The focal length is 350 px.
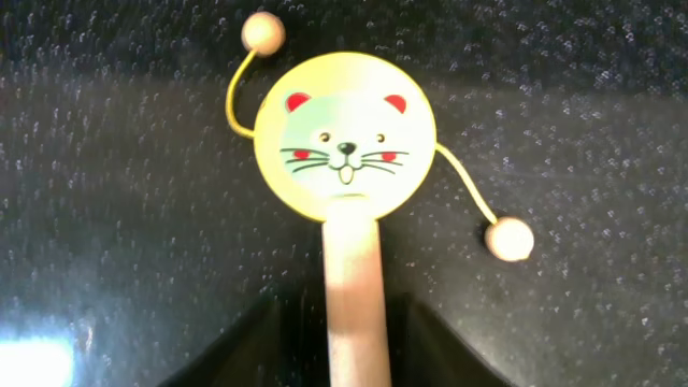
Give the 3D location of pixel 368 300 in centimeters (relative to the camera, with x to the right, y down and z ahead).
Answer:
(0.6, 2.4, 8.1)

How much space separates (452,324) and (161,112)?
4.08 inches

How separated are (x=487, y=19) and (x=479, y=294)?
0.273 feet

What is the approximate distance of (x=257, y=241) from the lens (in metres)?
0.100

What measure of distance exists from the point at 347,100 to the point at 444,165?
35 mm

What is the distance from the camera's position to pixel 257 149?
87mm

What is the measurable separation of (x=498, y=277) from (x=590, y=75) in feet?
0.224

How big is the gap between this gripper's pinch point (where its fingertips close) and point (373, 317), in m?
0.020

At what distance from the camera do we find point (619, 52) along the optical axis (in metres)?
0.108

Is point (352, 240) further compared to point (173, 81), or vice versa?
point (173, 81)

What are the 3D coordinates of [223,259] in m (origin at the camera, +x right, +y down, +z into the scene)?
(-0.033, 0.018, 0.099)

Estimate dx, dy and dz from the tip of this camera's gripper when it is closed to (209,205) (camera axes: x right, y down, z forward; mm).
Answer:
(-38, -28, 1)

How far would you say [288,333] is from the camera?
0.096 meters

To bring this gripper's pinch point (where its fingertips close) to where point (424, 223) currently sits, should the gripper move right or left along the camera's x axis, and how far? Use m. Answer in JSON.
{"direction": "right", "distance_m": 0.023}

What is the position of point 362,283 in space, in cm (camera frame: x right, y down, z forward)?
(0.5, 2.0, 8.1)

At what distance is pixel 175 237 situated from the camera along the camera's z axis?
0.100 meters

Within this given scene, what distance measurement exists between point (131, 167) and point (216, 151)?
0.083ft

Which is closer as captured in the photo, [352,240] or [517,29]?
[352,240]

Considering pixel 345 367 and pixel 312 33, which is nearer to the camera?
pixel 345 367

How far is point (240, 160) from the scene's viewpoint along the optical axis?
0.337ft

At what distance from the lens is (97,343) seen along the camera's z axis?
96 mm

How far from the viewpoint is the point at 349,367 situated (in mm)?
78

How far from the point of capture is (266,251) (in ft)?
0.326

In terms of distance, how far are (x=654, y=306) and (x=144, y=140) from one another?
0.153 meters
